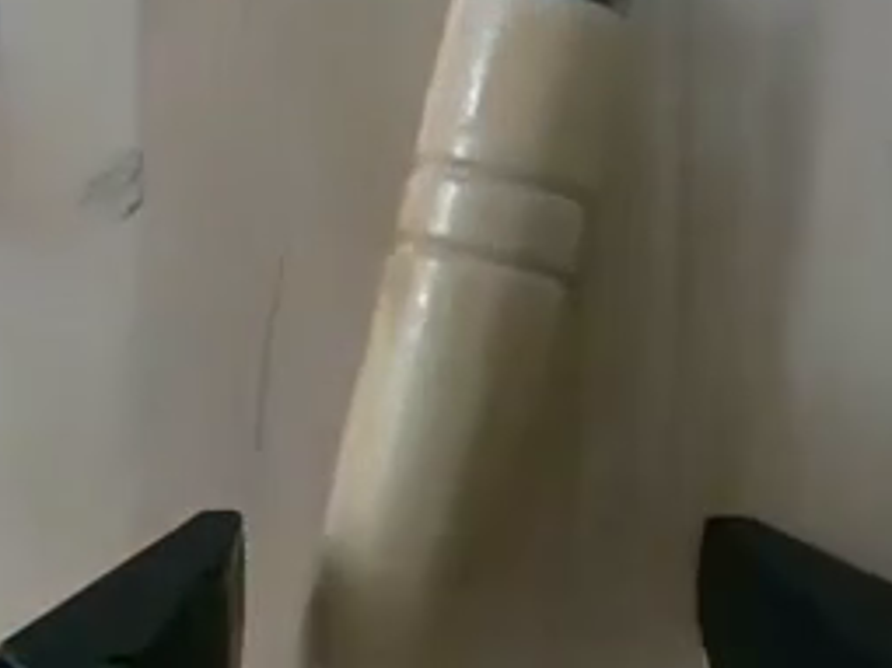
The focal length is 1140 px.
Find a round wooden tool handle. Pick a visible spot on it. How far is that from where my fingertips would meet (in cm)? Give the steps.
Where the fingertips would meet: at (479, 588), depth ≈ 11.0 cm
Round wooden tool handle: at (512, 152), depth ≈ 10.2 cm
Ahead = object depth - fingertip depth = 10.2 - 11.0 = -0.8 cm
Right of the fingertips ≈ 0.2 cm
Down from the fingertips ≈ -4.0 cm
Distance = sqrt(ahead^2 + right^2 + down^2) = sqrt((-0.8)^2 + 0.2^2 + (-4.0)^2) = 4.1 cm
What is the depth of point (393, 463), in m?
0.104
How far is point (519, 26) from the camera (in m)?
0.101
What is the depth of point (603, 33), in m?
0.102
